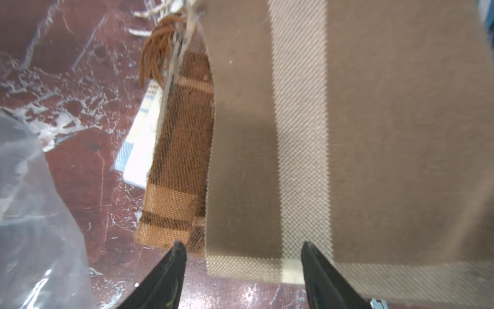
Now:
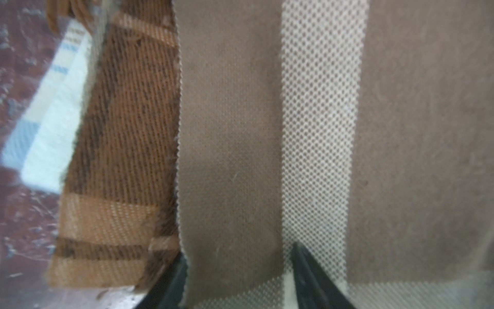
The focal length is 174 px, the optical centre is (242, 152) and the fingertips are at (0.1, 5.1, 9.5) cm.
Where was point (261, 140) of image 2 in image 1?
[263, 151]
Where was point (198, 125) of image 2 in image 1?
[223, 141]
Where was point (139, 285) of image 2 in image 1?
[186, 248]
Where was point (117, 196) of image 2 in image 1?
[175, 187]
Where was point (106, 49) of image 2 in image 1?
[172, 98]
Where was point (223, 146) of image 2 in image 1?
[237, 155]
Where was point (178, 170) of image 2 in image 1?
[209, 169]
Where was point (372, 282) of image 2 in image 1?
[355, 263]
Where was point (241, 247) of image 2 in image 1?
[245, 223]
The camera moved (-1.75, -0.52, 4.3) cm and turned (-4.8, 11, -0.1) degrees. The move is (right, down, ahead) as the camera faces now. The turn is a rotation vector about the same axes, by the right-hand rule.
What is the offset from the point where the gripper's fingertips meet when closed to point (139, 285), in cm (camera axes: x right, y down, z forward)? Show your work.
Match in image 1: (186, 248)
Lens distortion: small
Corrected for the turn = (186, 248) rotated by (4.8, -11, 0.1) degrees = (149, 237)
Parallax in y = 237 − 285 = -48 px
Pixels from centre = 237 − 152 = 85 px
Depth = (focal length × move down − pixels from centre × move ahead) / parallax = (174 × (-0.52) − 85 × 4.3) / (-48) = (-90.48 − 365.5) / (-48) = -455.98 / (-48) = 9.5 cm
Right of the camera ≈ -5.6 cm
Down from the camera ≈ 6.8 cm
Offset = (right, down, depth) − fingertips = (-5.6, 6.8, 9.5) − (0.1, 5.1, 9.5) = (-5.7, 1.7, 0.0) cm
Would closing now pinch that exact spot? no
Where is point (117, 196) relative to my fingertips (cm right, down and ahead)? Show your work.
Match in image 1: (175, 187)
Lens distortion: small, but non-square pixels can throw off triangulation
Depth by eye ≈ 8.8 cm
Right of the camera = (x − centre x) × depth / focal length = (117 − 242) × 8.8 / 174 = -6.3 cm
Down from the camera = (y − centre y) × depth / focal length = (196 − 152) × 8.8 / 174 = 2.2 cm
Offset = (right, down, depth) − fingertips = (-6.3, 2.2, 8.8) − (0.1, 5.1, 9.5) = (-6.4, -2.9, -0.7) cm
Would closing now pinch that exact spot? no
